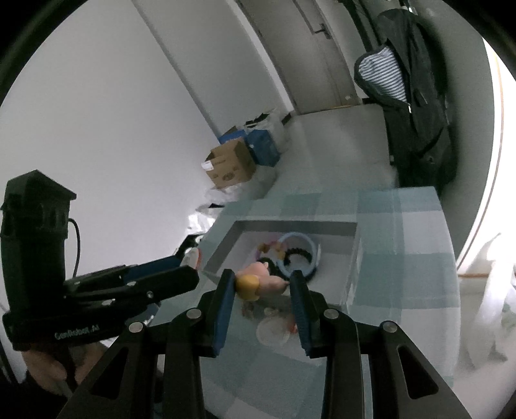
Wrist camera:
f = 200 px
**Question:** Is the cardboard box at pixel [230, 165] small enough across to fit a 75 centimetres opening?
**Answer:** Yes

